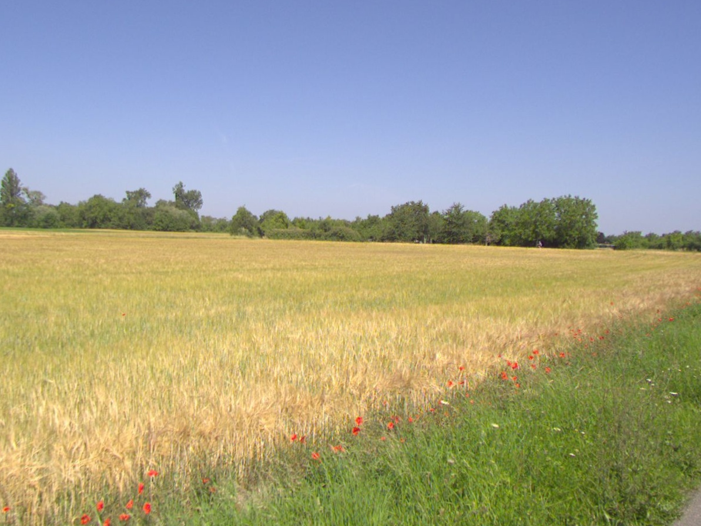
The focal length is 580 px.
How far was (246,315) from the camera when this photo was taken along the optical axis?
12.7 metres

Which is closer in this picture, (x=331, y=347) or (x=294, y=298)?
(x=331, y=347)

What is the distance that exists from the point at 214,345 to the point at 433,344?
3.47m

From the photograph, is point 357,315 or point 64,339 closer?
point 64,339

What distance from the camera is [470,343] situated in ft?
29.4

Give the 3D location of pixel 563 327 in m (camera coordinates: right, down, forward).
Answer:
(3.27, 0.97, 9.78)

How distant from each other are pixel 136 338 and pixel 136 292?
597 cm

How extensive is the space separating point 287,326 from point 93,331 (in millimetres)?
3541

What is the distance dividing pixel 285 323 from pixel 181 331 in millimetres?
2174

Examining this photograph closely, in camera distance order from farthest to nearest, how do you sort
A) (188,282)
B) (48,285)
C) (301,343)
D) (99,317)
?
(188,282) > (48,285) > (99,317) > (301,343)

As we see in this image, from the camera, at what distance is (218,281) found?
59.8ft

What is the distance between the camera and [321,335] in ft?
33.2

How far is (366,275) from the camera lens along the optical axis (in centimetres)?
2418

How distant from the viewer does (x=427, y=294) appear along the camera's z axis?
18.4 meters

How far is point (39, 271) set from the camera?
64.1 feet

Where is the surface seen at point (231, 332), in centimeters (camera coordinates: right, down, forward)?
(-195, 109, 937)

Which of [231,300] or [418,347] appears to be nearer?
[418,347]

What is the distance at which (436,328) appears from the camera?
10.8 m

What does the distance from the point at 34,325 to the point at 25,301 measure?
11.6ft

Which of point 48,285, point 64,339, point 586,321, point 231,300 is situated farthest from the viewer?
point 48,285

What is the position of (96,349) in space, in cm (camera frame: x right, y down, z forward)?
(-354, 118, 773)

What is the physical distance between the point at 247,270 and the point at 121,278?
7.02 meters

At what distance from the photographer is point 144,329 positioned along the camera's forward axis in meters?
10.2
